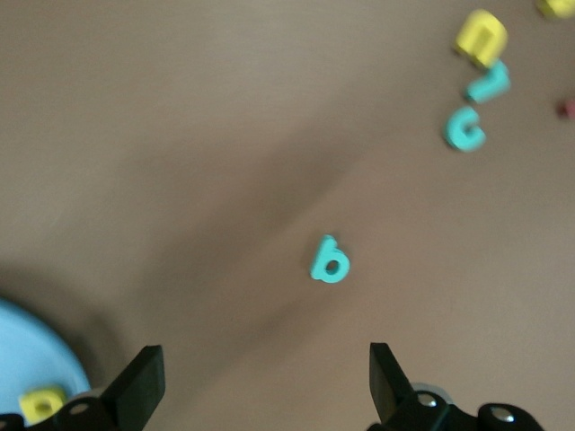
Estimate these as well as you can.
Please tell me whether pixel (314,318) or pixel (466,60) is farther from the camera.
Answer:
Pixel (314,318) is farther.
is there a teal foam letter here
(Y/N)
Answer:
Y.
Does pixel (486,57) appear deeper in the image than pixel (508,257)? (Y/N)
Answer:
N.
